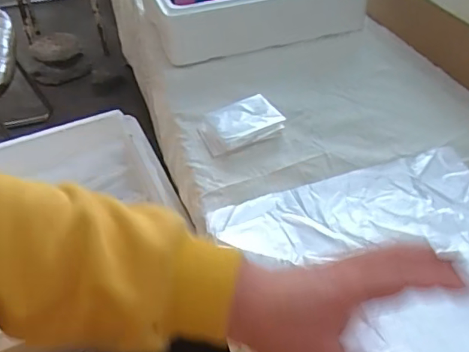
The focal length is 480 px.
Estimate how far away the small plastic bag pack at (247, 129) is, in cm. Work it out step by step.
Endpoints: (202, 140), (277, 110)
Physical size ≈ 10.1 cm
Size in pixels = √((277 - 202)² + (140 - 110)²) = 81 px
Distance from the camera = focal length · physical size / size in pixels = 480 · 10.1 / 81 = 59.9 cm
